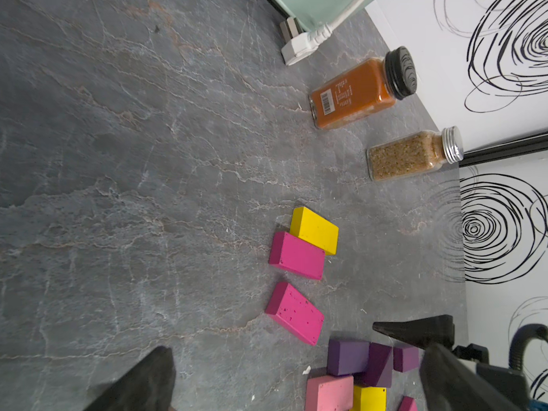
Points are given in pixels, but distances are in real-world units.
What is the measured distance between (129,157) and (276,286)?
0.149 m

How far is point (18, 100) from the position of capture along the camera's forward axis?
0.145 meters

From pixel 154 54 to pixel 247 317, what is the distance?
0.196m

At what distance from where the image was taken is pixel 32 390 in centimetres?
13.5

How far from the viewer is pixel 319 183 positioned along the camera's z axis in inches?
11.85

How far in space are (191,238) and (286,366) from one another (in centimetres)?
14.1

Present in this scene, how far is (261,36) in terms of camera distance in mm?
265

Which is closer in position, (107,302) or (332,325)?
(107,302)

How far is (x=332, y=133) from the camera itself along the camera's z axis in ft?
1.081

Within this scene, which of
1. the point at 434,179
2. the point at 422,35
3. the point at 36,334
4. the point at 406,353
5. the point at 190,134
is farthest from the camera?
the point at 434,179

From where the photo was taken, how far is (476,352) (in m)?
0.228

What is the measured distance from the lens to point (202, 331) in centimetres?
19.2

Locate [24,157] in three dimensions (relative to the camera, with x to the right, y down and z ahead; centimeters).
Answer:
(-12.4, -2.3, 14.3)

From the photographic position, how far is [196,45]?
8.52 inches

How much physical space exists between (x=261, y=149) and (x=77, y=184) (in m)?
0.139

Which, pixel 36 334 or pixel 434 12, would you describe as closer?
pixel 36 334

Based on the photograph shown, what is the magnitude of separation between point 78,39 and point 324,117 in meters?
0.213

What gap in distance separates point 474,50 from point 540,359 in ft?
2.238

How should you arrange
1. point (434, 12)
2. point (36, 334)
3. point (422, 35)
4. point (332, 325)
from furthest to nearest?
point (422, 35)
point (434, 12)
point (332, 325)
point (36, 334)

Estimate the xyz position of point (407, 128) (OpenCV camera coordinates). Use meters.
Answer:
(0.272, -0.147, 0.516)

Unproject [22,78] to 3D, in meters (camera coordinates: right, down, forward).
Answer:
(-0.127, -0.061, 0.147)

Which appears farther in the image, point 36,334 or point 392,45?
point 392,45

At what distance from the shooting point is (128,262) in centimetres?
16.8
